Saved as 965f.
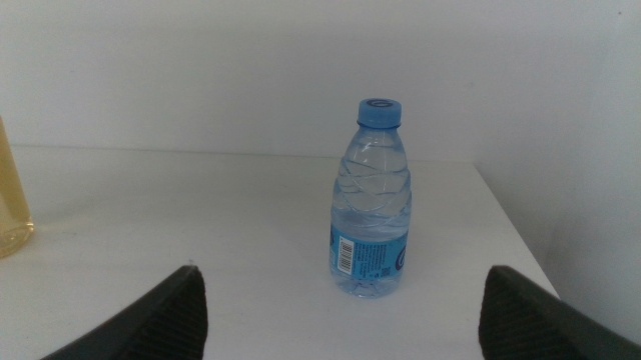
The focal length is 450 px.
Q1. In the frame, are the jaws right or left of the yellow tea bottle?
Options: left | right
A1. right

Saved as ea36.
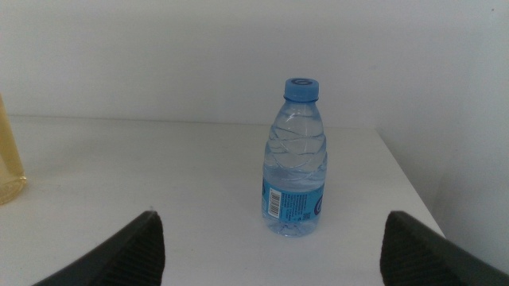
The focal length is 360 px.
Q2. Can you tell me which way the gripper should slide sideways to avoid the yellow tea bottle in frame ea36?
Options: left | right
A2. right

